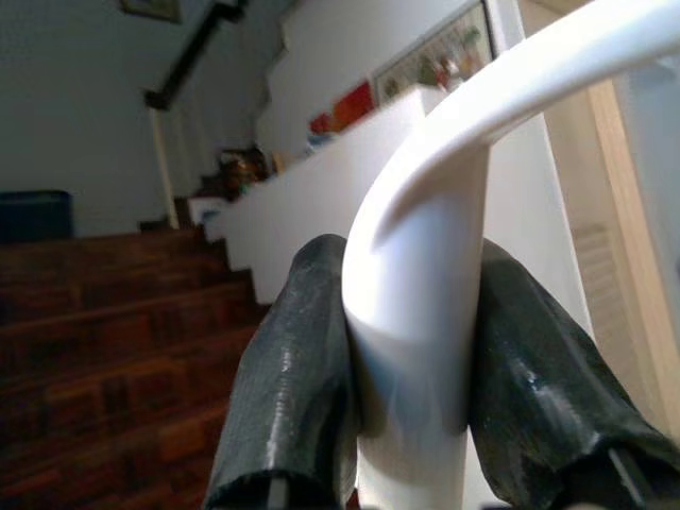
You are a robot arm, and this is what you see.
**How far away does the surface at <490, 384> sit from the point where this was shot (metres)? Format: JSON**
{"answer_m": 0.063}

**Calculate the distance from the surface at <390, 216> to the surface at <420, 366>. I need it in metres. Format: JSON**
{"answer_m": 0.023}

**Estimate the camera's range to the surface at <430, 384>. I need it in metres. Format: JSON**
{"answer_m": 0.066}

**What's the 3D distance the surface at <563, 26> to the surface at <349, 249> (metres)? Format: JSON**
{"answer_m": 0.044}

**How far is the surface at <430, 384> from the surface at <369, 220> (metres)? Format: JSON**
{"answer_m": 0.027}

